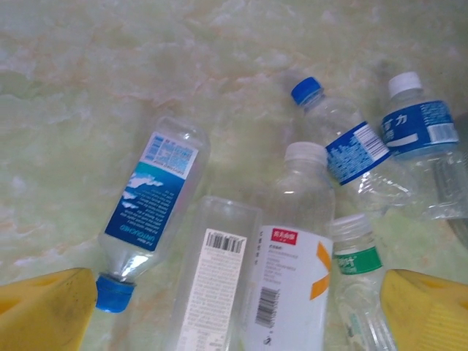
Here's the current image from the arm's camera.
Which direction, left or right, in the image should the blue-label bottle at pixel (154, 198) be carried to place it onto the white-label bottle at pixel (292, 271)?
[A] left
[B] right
B
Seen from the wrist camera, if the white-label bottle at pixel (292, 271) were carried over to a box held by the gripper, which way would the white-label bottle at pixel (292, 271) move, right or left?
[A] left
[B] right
A
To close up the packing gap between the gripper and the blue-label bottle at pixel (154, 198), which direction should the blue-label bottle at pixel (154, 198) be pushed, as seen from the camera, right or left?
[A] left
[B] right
B
